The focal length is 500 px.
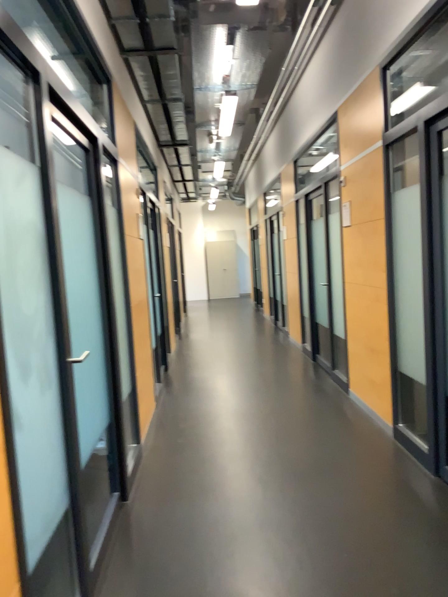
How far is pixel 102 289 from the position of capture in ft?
8.69

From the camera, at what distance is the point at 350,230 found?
3.95m

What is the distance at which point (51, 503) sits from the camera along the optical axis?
169 cm

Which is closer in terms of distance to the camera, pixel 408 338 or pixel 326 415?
pixel 408 338

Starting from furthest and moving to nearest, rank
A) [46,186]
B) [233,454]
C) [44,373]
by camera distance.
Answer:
[233,454] > [46,186] > [44,373]

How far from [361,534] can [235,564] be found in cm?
64

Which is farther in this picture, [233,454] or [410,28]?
[233,454]

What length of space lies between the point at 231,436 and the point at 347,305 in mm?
1459

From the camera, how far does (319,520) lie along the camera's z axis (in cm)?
252

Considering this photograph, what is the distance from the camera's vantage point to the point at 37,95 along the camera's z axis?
177cm

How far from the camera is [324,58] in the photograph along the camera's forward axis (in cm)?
451

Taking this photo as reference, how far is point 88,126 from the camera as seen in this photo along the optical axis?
2.58 meters

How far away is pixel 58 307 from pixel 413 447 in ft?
8.37

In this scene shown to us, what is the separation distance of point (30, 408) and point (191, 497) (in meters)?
1.60

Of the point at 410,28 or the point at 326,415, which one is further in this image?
the point at 326,415

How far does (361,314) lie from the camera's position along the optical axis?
13.0 feet

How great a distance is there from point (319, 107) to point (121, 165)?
7.51ft

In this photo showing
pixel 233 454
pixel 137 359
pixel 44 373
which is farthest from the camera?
pixel 137 359

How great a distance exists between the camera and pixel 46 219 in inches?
70.8

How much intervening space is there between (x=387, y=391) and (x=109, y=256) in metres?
2.22

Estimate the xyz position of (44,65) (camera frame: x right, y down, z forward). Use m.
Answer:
(-0.66, -0.84, 1.80)

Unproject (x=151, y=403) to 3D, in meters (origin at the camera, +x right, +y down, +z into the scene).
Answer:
(-0.63, 0.91, 4.24)

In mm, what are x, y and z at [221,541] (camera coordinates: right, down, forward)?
(-16, 1173, 2379)
